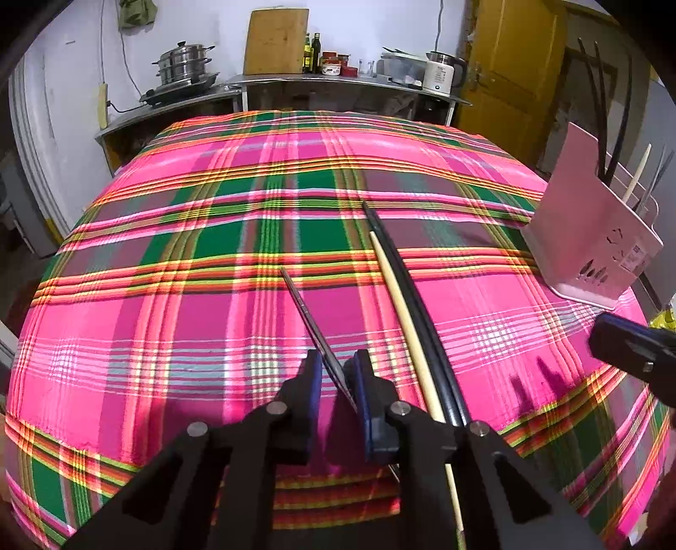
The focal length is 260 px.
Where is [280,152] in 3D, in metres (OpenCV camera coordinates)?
(-0.062, -0.161, 0.269)

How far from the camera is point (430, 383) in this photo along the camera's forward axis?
12.0 centimetres

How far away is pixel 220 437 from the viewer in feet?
0.214

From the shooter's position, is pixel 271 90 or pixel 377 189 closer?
pixel 377 189

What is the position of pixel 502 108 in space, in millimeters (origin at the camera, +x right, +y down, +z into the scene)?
(1020, -1107, 1034)

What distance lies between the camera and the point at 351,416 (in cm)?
11.0

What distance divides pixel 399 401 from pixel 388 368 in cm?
4.6

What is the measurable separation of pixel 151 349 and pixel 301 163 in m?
0.224

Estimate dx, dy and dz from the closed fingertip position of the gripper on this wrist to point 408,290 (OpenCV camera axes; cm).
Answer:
(4.6, -3.5, 2.6)

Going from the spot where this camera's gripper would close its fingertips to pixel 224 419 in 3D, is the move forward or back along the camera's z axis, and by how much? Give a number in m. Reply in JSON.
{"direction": "back", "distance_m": 0.027}

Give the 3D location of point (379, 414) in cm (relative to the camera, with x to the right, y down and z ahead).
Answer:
(1.5, 4.0, 7.7)

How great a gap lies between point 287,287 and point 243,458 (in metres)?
0.109

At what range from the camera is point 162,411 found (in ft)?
0.326

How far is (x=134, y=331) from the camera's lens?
0.122m

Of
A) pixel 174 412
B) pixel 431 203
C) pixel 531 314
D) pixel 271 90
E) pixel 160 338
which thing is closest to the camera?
pixel 174 412

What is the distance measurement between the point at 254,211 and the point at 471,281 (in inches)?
6.86

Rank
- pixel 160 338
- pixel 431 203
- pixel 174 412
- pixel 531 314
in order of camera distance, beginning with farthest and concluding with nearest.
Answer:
pixel 431 203
pixel 531 314
pixel 160 338
pixel 174 412

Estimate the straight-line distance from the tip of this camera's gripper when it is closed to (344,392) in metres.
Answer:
0.020

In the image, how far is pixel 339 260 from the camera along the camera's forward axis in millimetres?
170

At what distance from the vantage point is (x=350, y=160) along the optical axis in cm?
25.6

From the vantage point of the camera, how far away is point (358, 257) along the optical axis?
0.568 ft

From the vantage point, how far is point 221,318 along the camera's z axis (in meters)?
0.136

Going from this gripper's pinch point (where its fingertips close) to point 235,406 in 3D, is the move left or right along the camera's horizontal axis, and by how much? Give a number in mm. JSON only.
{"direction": "left", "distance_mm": 46}

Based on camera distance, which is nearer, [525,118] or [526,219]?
[526,219]

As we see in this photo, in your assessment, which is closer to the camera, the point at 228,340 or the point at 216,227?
the point at 228,340

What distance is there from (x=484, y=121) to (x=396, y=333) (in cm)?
166.0

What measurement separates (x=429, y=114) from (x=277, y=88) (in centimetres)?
89.0
